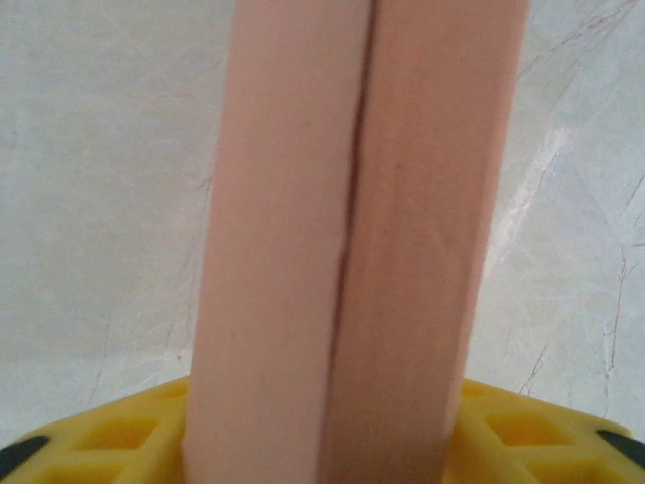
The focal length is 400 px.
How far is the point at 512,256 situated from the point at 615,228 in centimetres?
4.5

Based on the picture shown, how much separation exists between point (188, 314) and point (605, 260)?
0.178 metres

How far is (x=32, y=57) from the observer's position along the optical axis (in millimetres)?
155

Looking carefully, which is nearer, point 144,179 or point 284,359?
point 284,359

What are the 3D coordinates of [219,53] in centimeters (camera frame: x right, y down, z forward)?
(-3.9, -7.5, 15.6)

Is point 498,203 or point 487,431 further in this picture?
point 498,203

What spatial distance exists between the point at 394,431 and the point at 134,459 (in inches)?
1.53

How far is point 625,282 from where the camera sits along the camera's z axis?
16.8 centimetres

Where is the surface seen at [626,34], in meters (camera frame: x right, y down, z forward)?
(0.125, -0.084, 0.158)

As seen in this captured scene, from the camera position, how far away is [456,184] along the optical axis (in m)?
0.058

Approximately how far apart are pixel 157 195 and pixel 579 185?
6.89 inches

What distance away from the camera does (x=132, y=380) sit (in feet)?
0.552

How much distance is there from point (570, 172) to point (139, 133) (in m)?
0.178

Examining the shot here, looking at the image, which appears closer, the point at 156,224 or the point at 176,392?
the point at 176,392

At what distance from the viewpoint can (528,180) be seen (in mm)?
163

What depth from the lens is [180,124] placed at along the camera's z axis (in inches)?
6.25

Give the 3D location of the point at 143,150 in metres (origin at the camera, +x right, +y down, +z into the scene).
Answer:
(-0.070, -0.037, 0.159)

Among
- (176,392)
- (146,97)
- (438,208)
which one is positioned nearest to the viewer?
(438,208)

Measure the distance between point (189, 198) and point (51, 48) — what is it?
0.079 meters

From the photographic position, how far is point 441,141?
5.7cm

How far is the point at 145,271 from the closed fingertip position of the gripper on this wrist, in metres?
0.104

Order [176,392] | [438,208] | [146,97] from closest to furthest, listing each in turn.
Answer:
1. [438,208]
2. [176,392]
3. [146,97]

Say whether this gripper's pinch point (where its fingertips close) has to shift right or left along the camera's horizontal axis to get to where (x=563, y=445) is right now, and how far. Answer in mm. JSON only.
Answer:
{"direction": "right", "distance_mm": 37}

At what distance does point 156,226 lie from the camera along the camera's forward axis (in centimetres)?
16.2

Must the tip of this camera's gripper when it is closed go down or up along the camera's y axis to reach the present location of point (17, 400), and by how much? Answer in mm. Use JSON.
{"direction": "down", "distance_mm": 32}

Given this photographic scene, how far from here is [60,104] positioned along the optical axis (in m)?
0.157

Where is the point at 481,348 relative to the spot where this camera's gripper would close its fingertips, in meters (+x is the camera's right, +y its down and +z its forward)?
(0.070, 0.010, 0.077)
